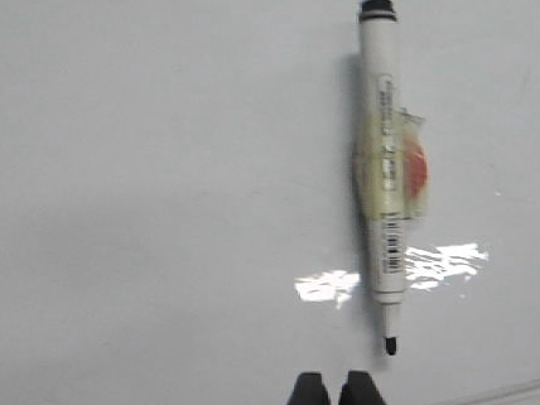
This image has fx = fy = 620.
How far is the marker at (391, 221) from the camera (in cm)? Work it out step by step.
True size ≈ 13.2 cm
Endpoints: (391, 1), (391, 353)
Size in the image = 353 - 1 = 352 px
Depth = focal length · true size / size in the image = 620 · 13.2 / 352 = 23.2 cm
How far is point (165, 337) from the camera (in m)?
0.251
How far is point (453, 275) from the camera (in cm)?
26.6
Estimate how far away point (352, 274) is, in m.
0.260
